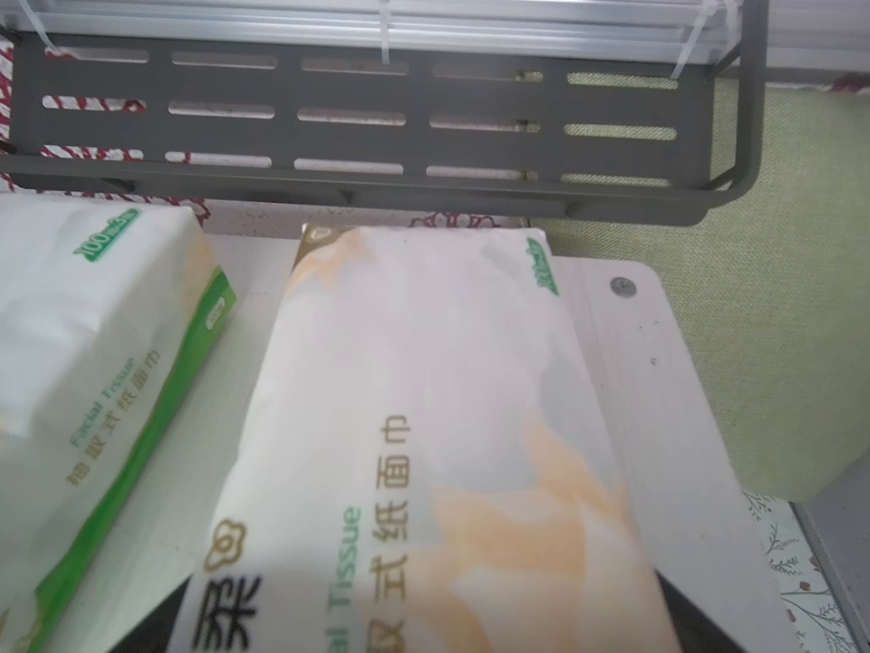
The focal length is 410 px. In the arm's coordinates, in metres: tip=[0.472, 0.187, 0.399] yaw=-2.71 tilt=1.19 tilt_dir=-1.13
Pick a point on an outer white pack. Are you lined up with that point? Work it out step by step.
Outer white pack: at (37, 321)
Where the gripper would land if lowered straight down: (426, 569)
Gap right in the picture: about -0.107 m
Gap up in the picture: about 0.050 m
Picture right, in the arm's axes = (cos(yaw), sin(yaw)) = (cos(-2.71), sin(-2.71)) = (-0.908, -0.418)
Picture up, in the arm's axes = (-sin(yaw), cos(yaw)) = (0.418, -0.908)
Move = gap right * picture right + gap up * picture up = -0.107 * (-0.908, -0.418) + 0.050 * (0.418, -0.908) = (0.118, -0.001) m
New position = tip + move = (0.472, 0.187) + (0.118, -0.001) = (0.590, 0.186) m
Length of the move = sqrt(0.118^2 + (-0.001)^2) = 0.118 m
Lined up (within 0.02 m)? 0.118 >= 0.02, so no
